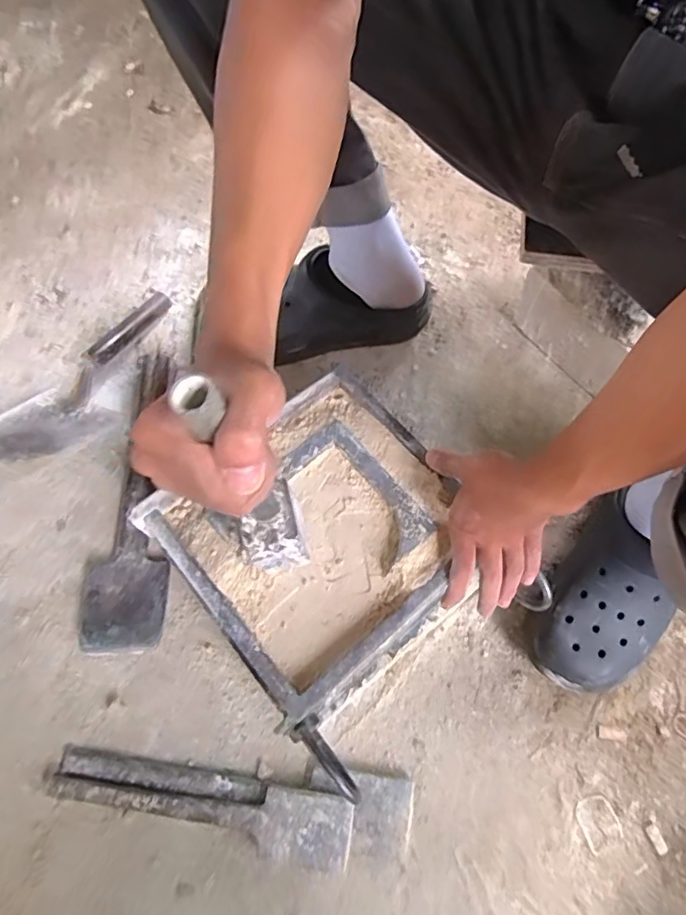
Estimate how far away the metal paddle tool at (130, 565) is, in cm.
61.0
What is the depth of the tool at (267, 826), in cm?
49.5
